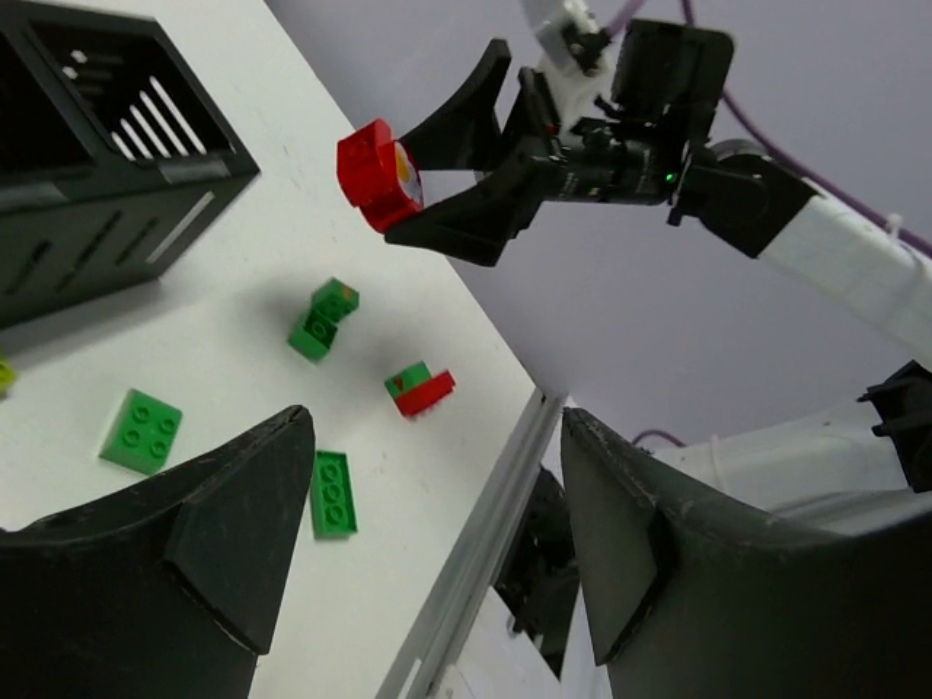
If x increases rightward in the image, is the image x of the small green lego at (147, 423) minus the image x of the red lego at (376, 174) negative or positive?
negative
From the camera's view, would pushing the small green lego at (147, 423) on its right side make it slide toward the red lego at (376, 174)?
no
